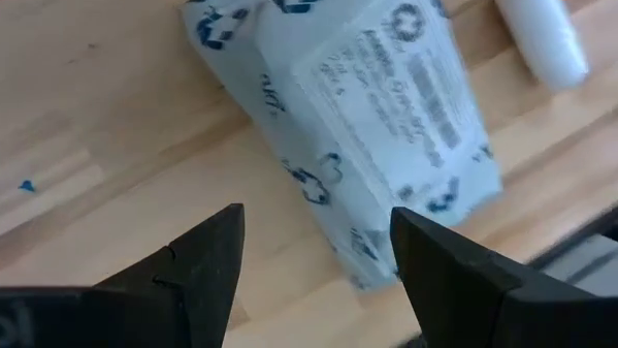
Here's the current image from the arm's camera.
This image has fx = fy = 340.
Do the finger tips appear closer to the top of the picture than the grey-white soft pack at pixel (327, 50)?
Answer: No.
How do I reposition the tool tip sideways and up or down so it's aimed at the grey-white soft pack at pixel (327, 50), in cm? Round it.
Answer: That's 0 cm right and 5 cm up.
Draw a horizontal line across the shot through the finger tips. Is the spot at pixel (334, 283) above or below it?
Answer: In the shot, the spot at pixel (334, 283) is below the finger tips.
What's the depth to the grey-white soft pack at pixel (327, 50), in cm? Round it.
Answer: Somewhere near 14 cm.
